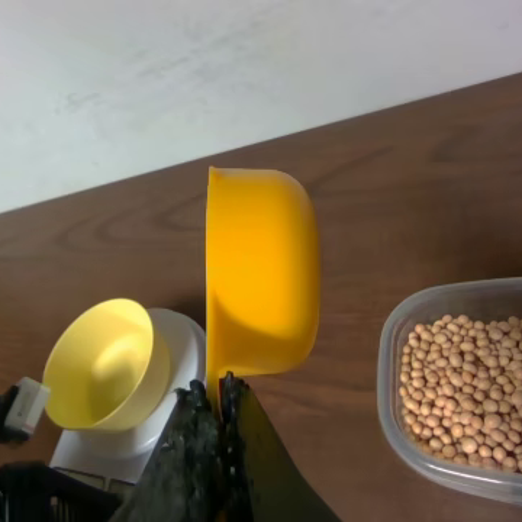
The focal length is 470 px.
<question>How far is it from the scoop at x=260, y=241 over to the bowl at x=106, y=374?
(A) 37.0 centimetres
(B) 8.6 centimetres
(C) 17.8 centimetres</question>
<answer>(A)</answer>
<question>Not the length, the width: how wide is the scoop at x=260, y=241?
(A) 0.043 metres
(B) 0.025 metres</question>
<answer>(B)</answer>
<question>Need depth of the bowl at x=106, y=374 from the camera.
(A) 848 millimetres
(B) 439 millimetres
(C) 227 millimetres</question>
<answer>(B)</answer>
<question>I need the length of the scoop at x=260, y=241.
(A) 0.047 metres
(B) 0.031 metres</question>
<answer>(A)</answer>
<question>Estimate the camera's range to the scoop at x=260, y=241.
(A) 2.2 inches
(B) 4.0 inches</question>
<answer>(B)</answer>
